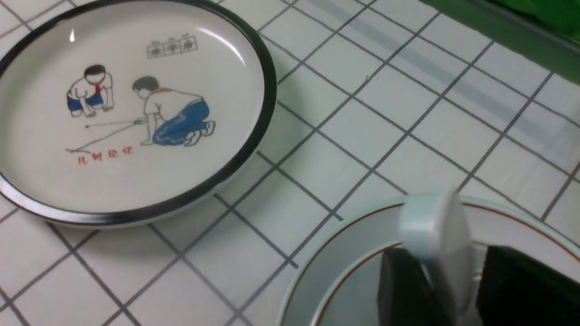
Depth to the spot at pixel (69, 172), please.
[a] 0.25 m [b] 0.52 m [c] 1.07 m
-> [a]
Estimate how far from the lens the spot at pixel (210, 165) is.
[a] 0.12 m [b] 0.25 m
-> [b]
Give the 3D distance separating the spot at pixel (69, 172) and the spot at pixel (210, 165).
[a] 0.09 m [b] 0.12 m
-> [a]
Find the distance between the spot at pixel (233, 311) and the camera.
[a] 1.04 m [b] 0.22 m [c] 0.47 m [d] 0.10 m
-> [b]
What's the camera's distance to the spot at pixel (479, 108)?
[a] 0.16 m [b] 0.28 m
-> [b]
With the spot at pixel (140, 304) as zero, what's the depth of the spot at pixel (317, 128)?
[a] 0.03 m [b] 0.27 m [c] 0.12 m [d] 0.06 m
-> [d]
